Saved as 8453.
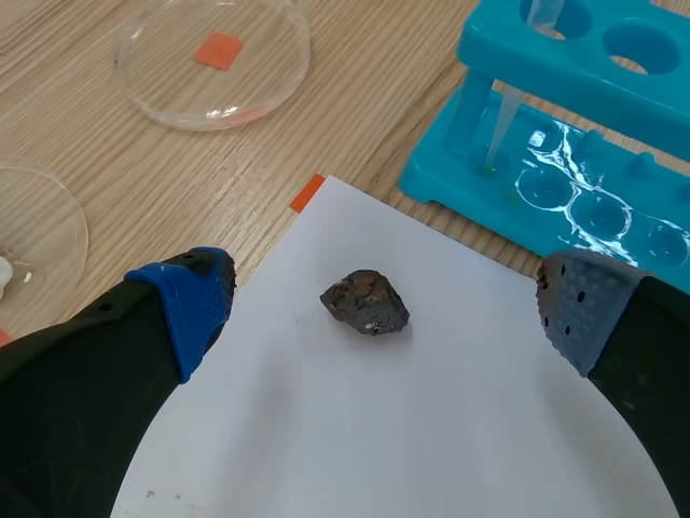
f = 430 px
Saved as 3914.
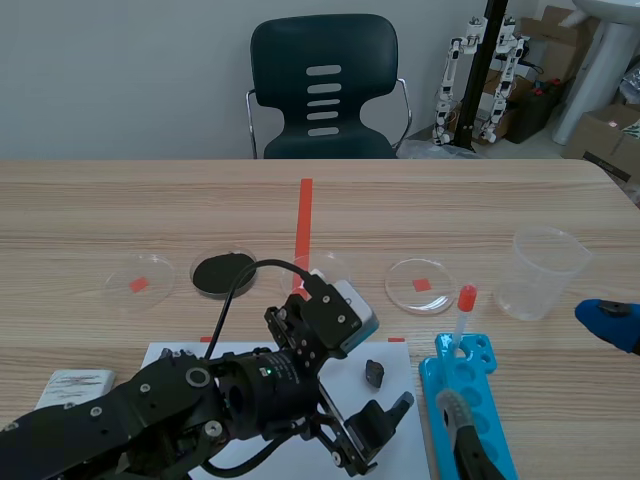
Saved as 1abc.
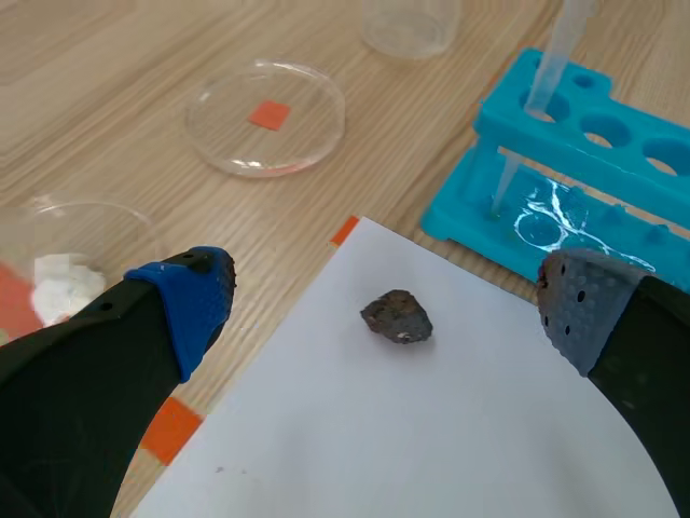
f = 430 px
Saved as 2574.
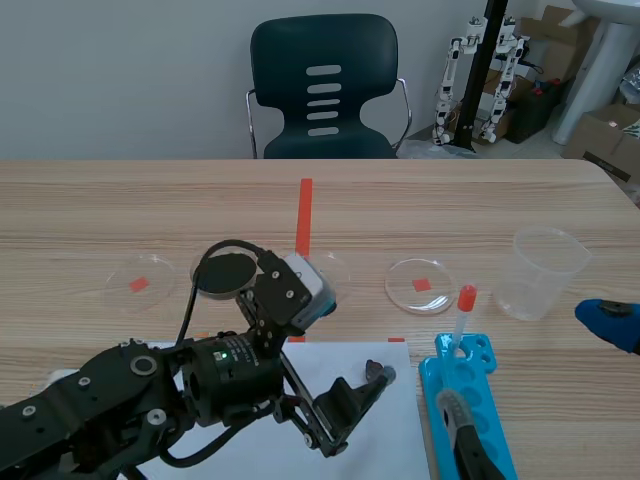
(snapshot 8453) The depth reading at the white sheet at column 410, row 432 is 0.134 m.
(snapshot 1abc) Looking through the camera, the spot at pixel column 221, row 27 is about 0.295 m away.
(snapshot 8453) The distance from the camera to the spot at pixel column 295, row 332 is 0.148 m.
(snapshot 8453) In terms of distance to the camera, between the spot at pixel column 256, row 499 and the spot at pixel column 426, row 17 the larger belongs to the spot at pixel column 426, row 17.
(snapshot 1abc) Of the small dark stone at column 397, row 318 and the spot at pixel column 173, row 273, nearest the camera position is the spot at pixel column 173, row 273.
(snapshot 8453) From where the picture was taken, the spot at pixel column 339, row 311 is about 0.135 m away.
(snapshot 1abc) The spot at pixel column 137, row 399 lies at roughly 0.082 m from the camera.
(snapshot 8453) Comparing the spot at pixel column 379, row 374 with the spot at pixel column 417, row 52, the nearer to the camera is the spot at pixel column 379, row 374.
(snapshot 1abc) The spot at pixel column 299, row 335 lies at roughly 0.181 m from the camera.
